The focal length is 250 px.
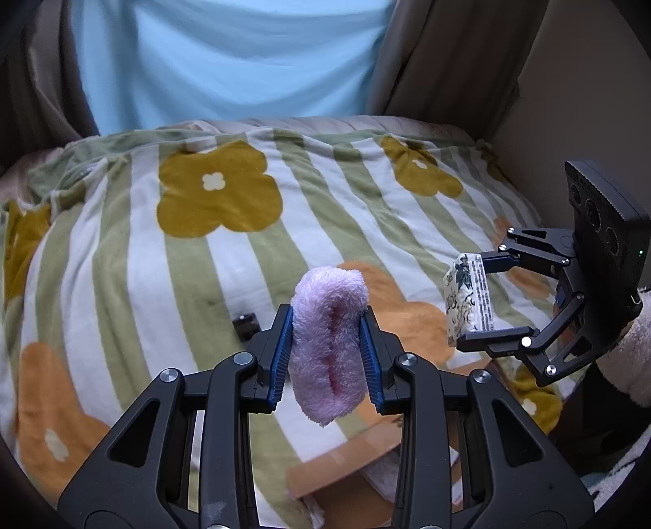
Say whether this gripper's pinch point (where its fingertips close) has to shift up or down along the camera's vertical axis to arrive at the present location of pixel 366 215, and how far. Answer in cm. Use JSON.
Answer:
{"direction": "up", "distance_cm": 10.0}

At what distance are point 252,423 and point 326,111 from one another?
0.99 metres

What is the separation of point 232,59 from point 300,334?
84.7 cm

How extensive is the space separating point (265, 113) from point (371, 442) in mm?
960

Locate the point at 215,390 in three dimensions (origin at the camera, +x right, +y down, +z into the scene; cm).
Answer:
(-3.3, 4.5, 6.0)

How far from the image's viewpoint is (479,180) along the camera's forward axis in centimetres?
73.1

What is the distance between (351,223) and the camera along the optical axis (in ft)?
1.54

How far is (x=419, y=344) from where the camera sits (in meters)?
0.35

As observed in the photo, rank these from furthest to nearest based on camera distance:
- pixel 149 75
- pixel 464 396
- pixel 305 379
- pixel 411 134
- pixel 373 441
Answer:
pixel 411 134
pixel 149 75
pixel 373 441
pixel 305 379
pixel 464 396

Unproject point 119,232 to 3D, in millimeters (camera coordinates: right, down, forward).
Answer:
(-349, -25, 309)

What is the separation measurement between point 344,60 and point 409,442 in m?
1.01

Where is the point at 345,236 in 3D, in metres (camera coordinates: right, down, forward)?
(0.041, -0.019, 0.450)

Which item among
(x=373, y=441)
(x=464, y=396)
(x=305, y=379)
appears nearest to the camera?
(x=464, y=396)

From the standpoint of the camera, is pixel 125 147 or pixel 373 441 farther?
pixel 125 147

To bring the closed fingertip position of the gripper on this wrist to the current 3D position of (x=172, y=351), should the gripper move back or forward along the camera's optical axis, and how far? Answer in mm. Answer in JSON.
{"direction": "forward", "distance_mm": 120}

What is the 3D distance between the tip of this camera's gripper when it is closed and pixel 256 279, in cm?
24.6

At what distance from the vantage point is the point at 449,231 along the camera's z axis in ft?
1.74

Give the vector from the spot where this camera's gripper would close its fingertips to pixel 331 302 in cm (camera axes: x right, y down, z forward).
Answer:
(0.4, -1.0, -2.2)

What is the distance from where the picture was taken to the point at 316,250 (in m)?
0.42

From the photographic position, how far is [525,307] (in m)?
0.45

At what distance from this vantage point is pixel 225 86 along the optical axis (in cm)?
64.4

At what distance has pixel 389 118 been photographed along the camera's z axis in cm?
78.1

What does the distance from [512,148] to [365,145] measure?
873mm

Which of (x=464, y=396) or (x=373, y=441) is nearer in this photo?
(x=464, y=396)

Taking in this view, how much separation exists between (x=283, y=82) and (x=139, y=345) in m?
0.87

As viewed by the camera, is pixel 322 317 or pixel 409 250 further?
pixel 409 250

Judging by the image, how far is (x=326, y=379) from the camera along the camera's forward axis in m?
0.11
